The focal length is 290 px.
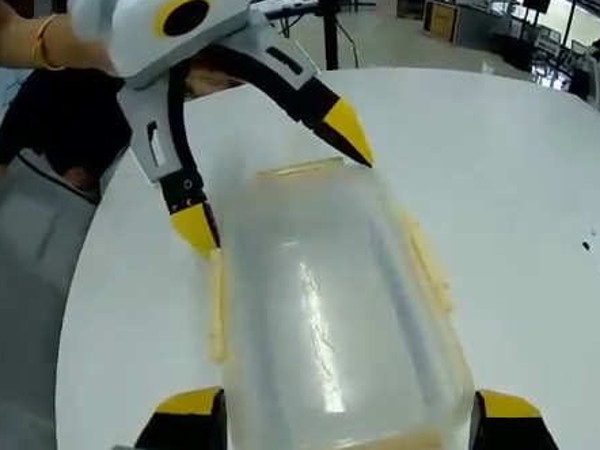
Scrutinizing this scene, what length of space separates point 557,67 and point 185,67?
17.475ft

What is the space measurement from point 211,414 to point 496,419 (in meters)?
0.098

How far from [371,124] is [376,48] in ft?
11.356

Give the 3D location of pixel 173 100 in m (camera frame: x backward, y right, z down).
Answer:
(-0.146, -0.077, -0.074)

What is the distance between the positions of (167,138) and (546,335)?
0.301 metres

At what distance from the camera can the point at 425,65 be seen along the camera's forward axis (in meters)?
2.531

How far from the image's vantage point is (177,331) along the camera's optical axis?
0.675ft

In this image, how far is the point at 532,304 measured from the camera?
0.171 m

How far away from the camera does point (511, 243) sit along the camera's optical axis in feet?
0.698

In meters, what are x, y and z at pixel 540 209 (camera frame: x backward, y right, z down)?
(-0.235, 0.262, -0.026)

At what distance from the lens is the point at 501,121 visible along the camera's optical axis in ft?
1.189

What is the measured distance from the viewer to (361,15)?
15.877 ft

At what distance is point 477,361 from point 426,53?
381.4 cm

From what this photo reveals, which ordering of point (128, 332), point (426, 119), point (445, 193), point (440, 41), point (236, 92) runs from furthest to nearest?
point (440, 41) > point (236, 92) > point (426, 119) > point (445, 193) > point (128, 332)

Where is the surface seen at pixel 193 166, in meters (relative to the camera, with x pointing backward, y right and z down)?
(-0.159, -0.063, -0.035)

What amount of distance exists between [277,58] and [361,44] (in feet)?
12.564

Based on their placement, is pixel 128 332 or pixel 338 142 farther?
pixel 128 332

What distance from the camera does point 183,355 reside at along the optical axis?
0.191 meters

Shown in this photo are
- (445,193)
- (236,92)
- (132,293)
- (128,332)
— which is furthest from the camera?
(236,92)

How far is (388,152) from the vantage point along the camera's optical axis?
1.033 ft

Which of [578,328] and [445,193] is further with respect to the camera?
[445,193]

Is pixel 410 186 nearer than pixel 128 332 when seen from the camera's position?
No

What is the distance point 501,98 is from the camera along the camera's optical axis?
16.85 inches
